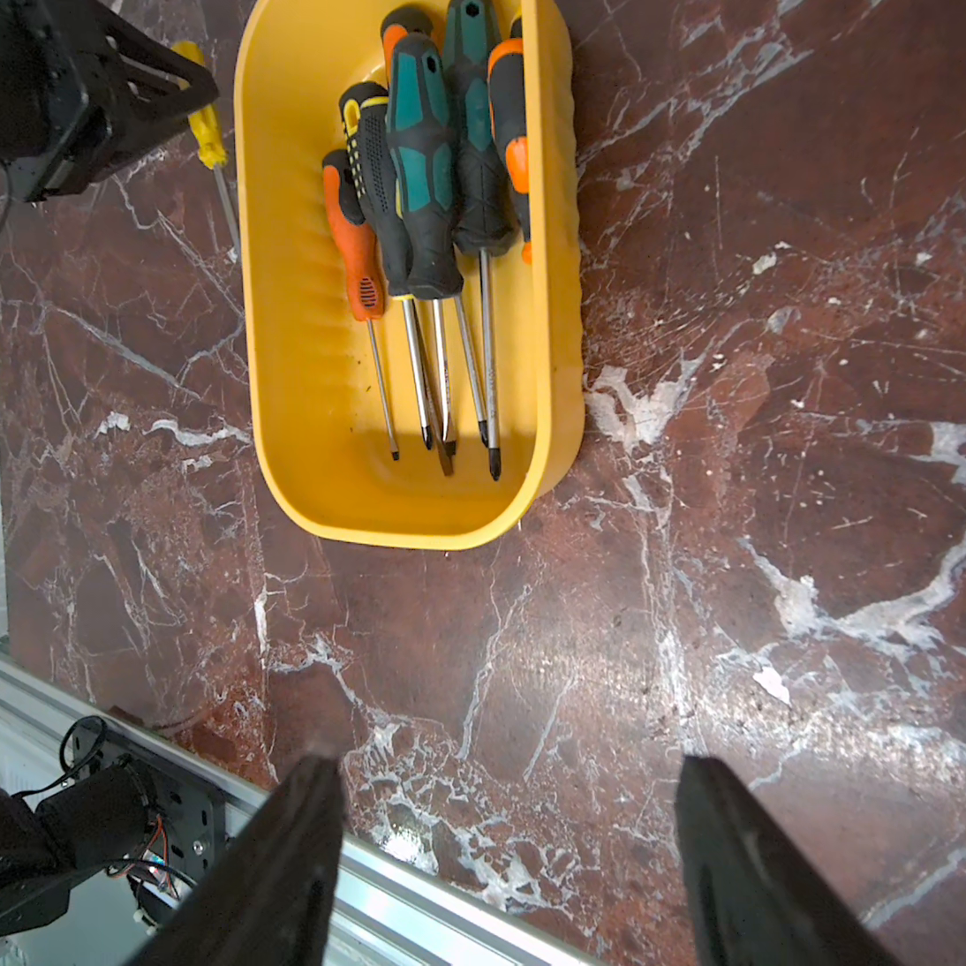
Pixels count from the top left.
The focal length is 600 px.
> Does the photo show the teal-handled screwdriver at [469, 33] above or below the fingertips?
Above.
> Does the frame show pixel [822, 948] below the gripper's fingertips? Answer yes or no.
Yes.
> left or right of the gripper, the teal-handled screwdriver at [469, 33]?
Left.
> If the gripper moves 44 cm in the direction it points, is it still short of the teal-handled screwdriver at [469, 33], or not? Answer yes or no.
No.
